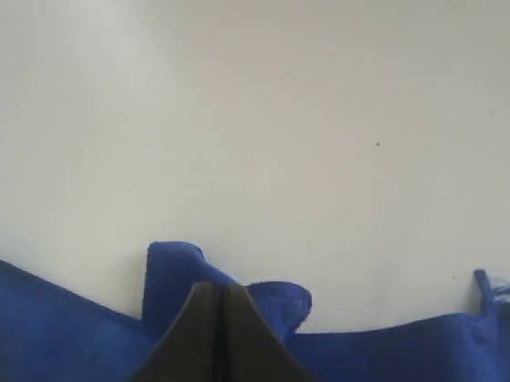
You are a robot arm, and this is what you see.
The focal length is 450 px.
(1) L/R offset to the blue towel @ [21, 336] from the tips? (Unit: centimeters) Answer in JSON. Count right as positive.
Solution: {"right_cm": -11}
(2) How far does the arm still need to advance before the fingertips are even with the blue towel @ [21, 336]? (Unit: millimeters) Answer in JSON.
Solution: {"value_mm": 123}
